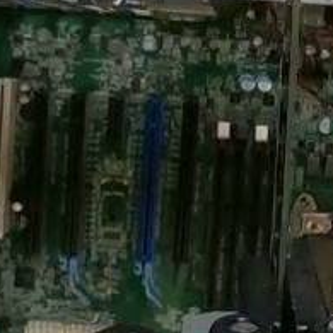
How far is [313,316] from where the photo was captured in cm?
12.0

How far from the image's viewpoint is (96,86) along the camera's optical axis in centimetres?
37.6

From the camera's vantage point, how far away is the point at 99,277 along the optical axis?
395 millimetres

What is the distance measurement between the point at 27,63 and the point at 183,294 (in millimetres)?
156

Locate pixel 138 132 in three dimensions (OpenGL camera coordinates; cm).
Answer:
(-1.5, 2.0, -38.0)

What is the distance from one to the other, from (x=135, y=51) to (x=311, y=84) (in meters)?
0.100

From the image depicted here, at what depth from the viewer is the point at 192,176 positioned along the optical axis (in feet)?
1.246

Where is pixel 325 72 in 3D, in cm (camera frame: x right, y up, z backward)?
(8.9, 5.2, -36.7)

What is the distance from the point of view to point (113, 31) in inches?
14.58

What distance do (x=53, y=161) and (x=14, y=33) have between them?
0.243ft

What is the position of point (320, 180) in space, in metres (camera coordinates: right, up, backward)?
(0.087, -0.008, -0.380)

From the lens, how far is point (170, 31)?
14.54 inches

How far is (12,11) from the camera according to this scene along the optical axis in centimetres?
36.9

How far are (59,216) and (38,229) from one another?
1.3cm

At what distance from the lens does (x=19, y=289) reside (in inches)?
15.66

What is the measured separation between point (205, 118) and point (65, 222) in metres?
0.097

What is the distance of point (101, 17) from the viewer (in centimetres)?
36.9

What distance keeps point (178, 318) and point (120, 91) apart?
0.134 m
